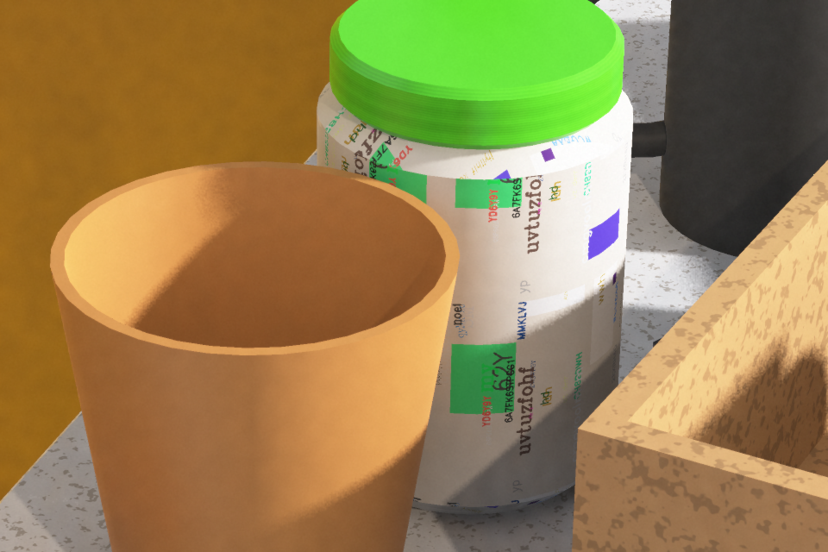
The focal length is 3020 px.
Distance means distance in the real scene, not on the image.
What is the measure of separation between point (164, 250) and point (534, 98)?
91mm

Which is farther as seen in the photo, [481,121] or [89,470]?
[89,470]

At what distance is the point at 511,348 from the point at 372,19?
8.3cm

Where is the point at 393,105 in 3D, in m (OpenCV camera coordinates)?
(-0.005, -0.038, 0.676)

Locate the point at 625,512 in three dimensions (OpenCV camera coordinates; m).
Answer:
(0.043, 0.049, 0.620)

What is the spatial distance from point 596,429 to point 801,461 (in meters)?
0.14

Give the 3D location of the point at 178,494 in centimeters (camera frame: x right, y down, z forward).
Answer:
(-5.0, 4.6, 63.7)

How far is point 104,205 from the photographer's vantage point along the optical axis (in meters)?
0.67

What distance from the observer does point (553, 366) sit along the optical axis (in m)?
0.70

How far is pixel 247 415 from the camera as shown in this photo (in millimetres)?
620

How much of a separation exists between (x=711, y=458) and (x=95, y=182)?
0.98 m

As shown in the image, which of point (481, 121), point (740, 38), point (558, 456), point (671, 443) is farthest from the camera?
point (740, 38)

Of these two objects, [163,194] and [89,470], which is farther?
[89,470]

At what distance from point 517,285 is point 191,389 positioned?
3.99 inches

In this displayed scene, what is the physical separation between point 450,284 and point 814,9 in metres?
0.20

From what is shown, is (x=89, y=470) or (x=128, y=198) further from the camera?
(x=89, y=470)

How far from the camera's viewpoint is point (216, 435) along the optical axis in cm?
62.4

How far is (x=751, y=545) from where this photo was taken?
60.8cm

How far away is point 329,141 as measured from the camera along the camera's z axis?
69.4 cm

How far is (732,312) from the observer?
66.4 cm

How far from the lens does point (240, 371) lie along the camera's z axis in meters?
0.61

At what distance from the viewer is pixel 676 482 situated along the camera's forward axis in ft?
2.00

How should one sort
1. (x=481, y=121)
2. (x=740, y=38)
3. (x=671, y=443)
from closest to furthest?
(x=671, y=443)
(x=481, y=121)
(x=740, y=38)
